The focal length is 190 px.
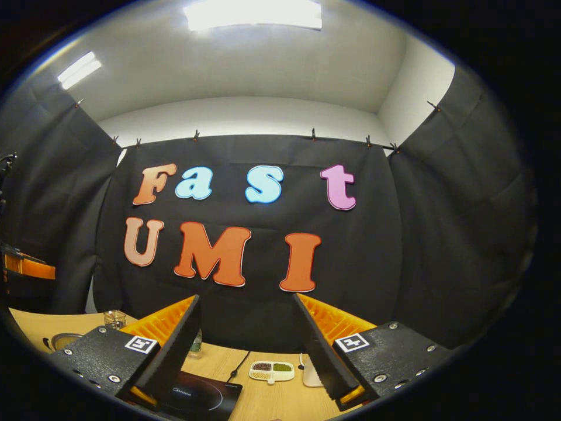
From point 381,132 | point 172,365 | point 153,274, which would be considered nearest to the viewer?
point 172,365

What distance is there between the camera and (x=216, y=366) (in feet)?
1.486

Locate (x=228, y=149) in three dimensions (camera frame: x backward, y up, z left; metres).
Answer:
(-0.875, 0.344, 0.237)

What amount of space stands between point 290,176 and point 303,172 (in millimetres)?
60

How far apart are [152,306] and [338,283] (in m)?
0.872

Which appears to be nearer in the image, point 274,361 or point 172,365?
point 172,365

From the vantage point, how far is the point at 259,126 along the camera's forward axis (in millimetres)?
1571

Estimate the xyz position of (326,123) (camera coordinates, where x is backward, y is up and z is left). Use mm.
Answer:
(-1656, 951, -481)

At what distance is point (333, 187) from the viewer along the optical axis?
80.5 centimetres

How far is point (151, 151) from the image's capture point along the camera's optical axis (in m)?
0.915

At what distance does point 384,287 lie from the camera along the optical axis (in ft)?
2.253

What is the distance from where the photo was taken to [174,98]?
5.100ft

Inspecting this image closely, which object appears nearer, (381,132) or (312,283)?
(312,283)

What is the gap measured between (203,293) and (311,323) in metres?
0.752

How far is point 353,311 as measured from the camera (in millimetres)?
654

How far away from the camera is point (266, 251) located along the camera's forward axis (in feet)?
2.386

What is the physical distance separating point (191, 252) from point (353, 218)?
69.9cm

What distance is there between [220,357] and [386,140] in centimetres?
231.9

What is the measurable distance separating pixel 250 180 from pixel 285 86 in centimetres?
151.8

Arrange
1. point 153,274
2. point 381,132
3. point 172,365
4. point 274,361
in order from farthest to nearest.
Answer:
point 381,132 > point 153,274 > point 274,361 > point 172,365

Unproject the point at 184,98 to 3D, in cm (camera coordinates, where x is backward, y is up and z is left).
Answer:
(-159.1, 144.6, 95.1)

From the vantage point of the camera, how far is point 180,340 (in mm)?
66

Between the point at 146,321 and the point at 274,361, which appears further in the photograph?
the point at 274,361
